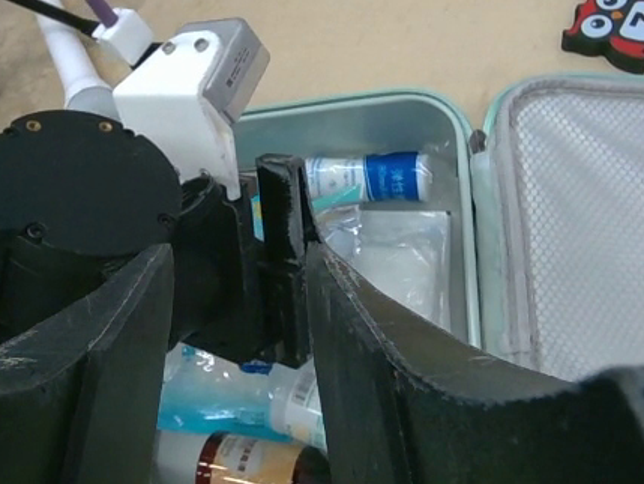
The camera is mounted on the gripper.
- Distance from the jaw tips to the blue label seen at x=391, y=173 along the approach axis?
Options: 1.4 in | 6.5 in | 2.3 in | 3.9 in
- 6.5 in
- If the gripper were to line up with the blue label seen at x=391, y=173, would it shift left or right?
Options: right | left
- right
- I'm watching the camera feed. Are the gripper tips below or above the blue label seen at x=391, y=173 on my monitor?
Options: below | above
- below
